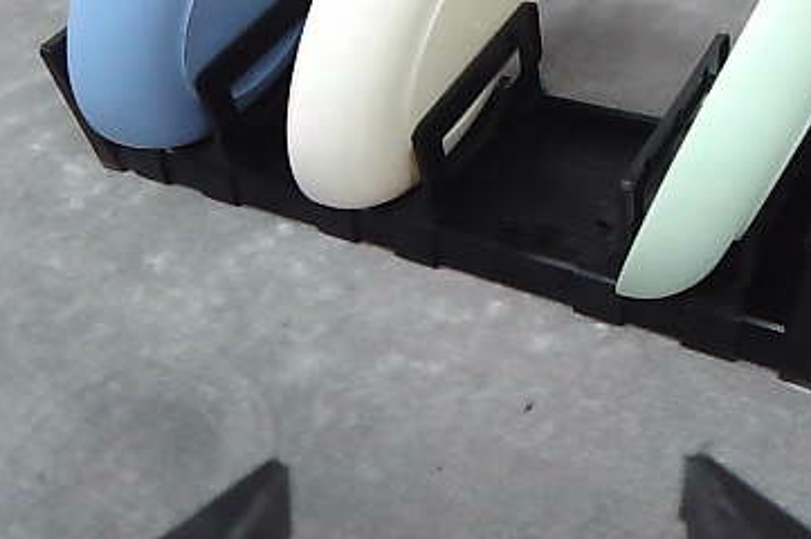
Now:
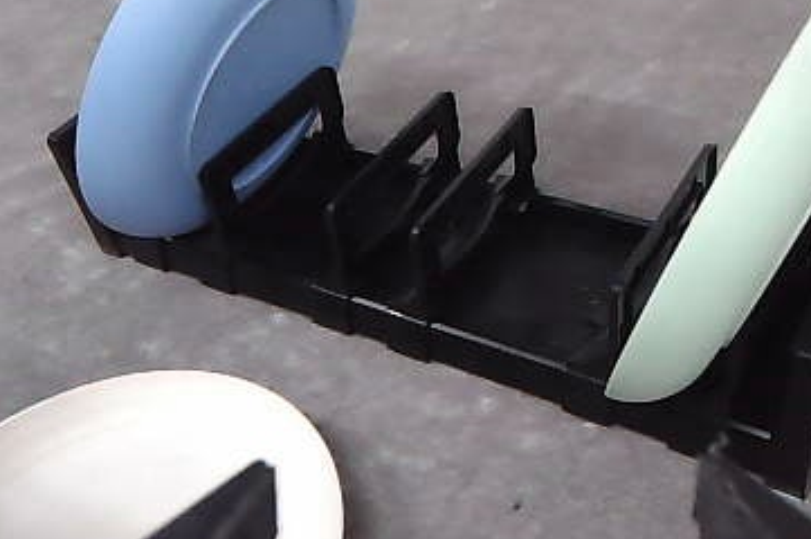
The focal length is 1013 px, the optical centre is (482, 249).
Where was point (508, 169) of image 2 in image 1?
[513, 70]
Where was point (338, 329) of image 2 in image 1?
[344, 237]
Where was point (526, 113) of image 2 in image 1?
[530, 9]
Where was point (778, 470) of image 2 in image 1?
[793, 362]
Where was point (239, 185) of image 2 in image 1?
[237, 93]
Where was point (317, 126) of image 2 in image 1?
hidden
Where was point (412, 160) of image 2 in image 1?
hidden
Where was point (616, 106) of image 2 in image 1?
[624, 3]
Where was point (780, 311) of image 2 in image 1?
[794, 204]
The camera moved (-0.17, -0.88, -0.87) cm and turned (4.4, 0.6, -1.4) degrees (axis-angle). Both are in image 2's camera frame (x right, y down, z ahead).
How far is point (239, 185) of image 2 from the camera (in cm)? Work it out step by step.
Same point in image 1: (237, 93)
Lens distortion: small
With the camera's turn undone = (237, 93) rotated by (-4.4, -0.6, 1.4) degrees = (231, 166)
Disparity in y = 166 − 185 = -19 px
Pixels from centre = 166 − 249 = -83 px
Depth = (focal length × move down − pixels from centre × move ahead) / disparity = (1013 × (-0.88) − (-83) × (-0.87)) / (-19) = (-891.44 − 72.21) / (-19) = -963.65 / (-19) = 50.7 cm
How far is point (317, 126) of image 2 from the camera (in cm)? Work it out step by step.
Same point in image 1: hidden, so can't triangulate
Estimated depth ≈ 57.2 cm
